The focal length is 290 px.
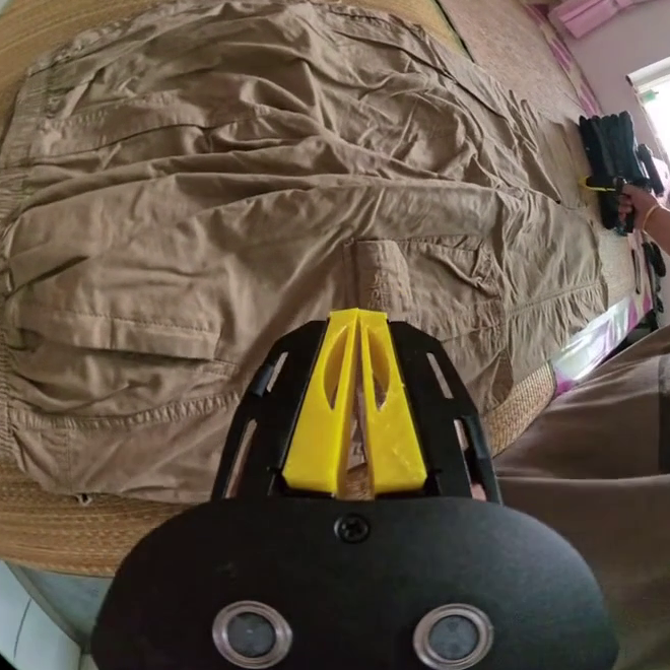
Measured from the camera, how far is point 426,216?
0.913 feet

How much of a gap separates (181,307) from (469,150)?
421 millimetres

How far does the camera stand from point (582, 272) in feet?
1.735

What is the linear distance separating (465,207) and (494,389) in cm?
24.1

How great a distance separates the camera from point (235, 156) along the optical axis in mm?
212

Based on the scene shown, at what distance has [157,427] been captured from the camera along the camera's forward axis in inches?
8.11

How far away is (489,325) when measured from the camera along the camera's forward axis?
35.2cm

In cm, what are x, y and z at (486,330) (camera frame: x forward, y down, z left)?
(35.0, -0.4, -20.3)

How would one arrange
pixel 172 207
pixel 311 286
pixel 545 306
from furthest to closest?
pixel 545 306
pixel 311 286
pixel 172 207

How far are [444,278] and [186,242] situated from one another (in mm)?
281

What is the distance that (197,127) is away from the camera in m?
0.209

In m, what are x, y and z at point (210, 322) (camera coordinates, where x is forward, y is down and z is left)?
(0.222, -0.009, 0.101)

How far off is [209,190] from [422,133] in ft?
0.951

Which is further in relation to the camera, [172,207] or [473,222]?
[473,222]

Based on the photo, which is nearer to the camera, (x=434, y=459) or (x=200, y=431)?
(x=434, y=459)

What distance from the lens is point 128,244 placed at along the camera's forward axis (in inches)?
6.80

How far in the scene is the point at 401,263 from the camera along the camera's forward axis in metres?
0.293

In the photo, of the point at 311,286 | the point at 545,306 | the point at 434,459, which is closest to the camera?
the point at 434,459

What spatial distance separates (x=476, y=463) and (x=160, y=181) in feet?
0.882

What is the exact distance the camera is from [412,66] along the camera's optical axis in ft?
0.982

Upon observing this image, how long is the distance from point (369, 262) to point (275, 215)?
9.9 cm

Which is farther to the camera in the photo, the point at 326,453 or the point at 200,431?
the point at 200,431

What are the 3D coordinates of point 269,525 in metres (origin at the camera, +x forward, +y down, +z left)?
(0.051, 0.039, 0.014)
